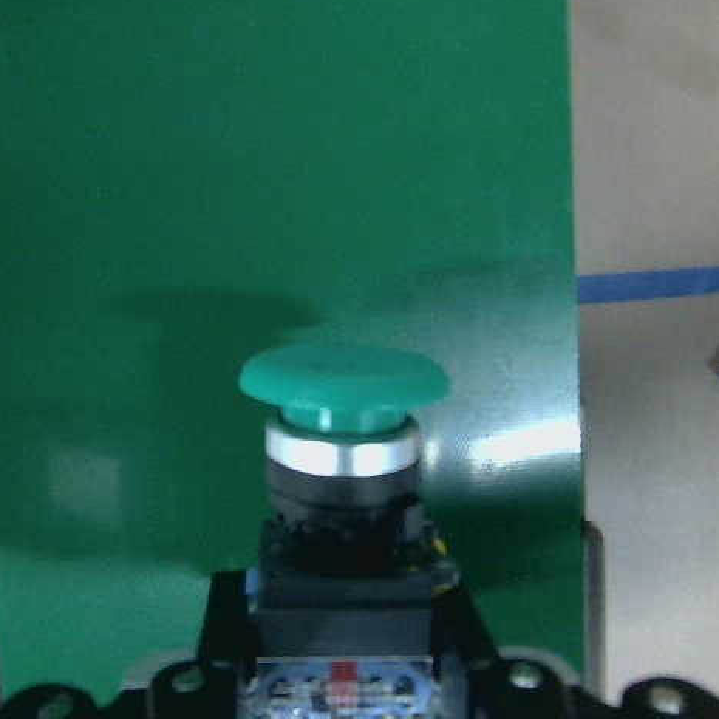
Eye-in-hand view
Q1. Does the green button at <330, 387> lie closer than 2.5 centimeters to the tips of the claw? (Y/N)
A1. N

